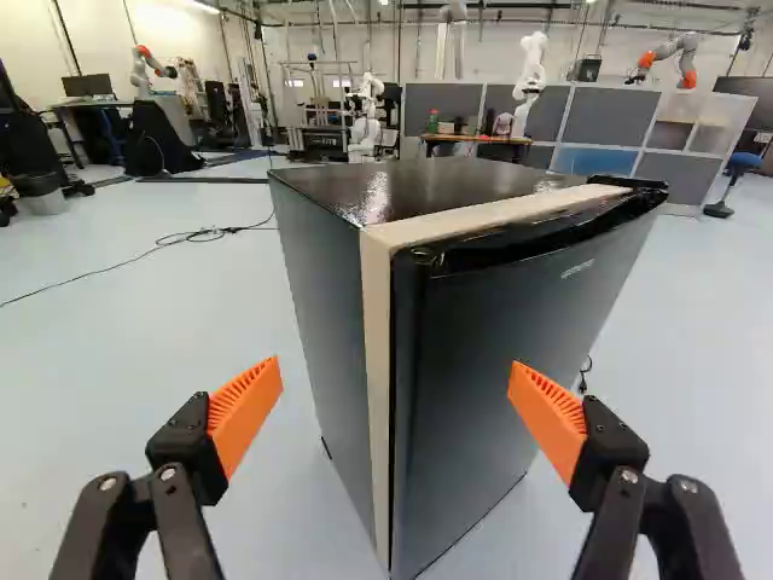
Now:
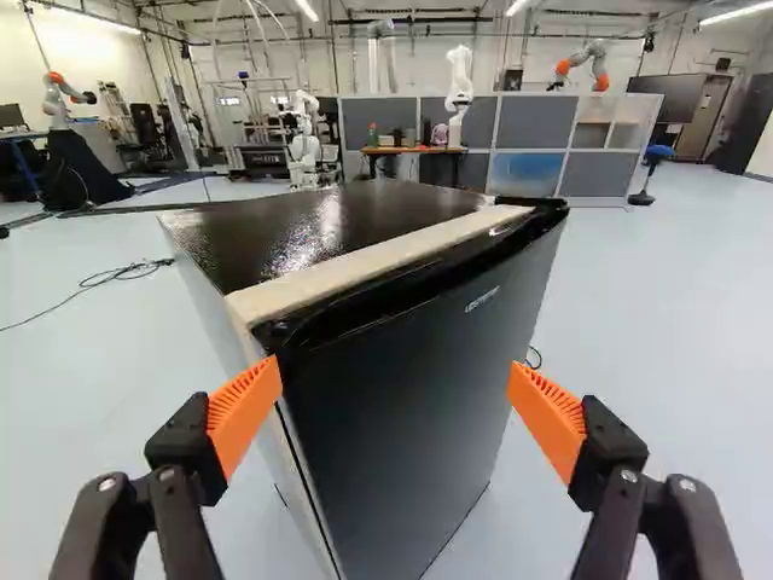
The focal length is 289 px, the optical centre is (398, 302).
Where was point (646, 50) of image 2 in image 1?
[741, 48]
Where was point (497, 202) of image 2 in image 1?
[590, 181]
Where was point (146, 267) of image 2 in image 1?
[214, 233]
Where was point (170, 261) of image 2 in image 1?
[236, 229]
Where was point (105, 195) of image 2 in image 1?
[179, 165]
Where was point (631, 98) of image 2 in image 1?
[719, 99]
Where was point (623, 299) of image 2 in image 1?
[689, 313]
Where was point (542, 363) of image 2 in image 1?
[591, 367]
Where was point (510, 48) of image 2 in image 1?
[586, 38]
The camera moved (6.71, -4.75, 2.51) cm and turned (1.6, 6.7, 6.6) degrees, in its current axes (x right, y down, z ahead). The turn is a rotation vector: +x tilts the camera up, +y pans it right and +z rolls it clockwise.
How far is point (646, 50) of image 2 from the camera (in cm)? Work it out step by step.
Match in image 1: (741, 48)
Lens distortion: too large to triangulate
Estimated depth ≈ 657.2 cm
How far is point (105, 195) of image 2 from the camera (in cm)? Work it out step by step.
Match in image 1: (179, 165)
Lens distortion: small
With the camera's turn undone = (179, 165) rotated by (-1.6, -6.7, -6.6) degrees = (108, 191)
Shift in y = 191 - 195 = -4 px, too small to triangulate
Estimated depth ≈ 421.3 cm
